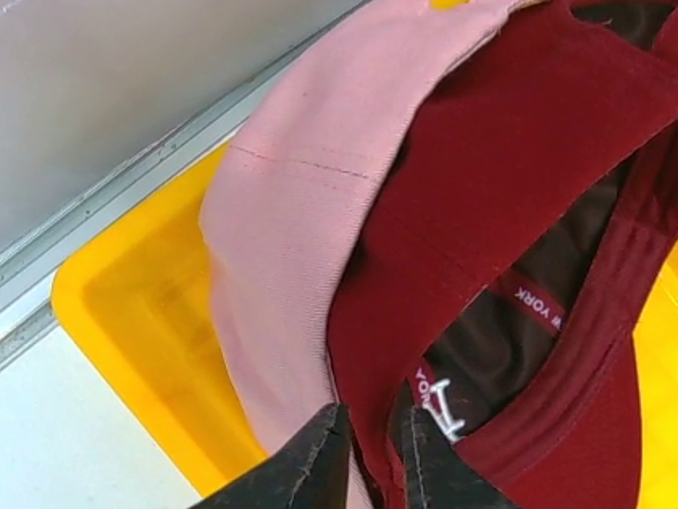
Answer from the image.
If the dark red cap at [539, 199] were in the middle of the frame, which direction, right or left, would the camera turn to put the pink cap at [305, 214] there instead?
left
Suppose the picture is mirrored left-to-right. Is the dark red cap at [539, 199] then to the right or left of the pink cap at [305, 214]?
left
